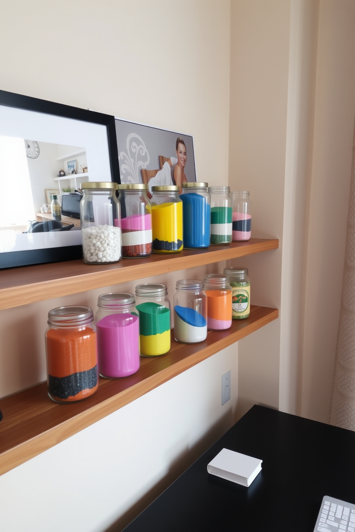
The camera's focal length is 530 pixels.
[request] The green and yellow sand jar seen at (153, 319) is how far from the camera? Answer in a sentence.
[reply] The green and yellow sand jar seen at (153, 319) lies at roughly 97.8 centimetres from the camera.
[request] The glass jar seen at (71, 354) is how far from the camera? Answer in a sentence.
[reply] The glass jar seen at (71, 354) lies at roughly 81.2 centimetres from the camera.
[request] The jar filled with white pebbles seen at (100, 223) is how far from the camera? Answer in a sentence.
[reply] The jar filled with white pebbles seen at (100, 223) lies at roughly 87.4 centimetres from the camera.
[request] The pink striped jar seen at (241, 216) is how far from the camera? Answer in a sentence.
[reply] The pink striped jar seen at (241, 216) lies at roughly 120.4 centimetres from the camera.
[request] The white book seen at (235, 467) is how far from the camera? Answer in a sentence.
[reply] The white book seen at (235, 467) lies at roughly 110.8 centimetres from the camera.
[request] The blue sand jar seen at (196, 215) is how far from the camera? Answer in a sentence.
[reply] The blue sand jar seen at (196, 215) lies at roughly 102.7 centimetres from the camera.
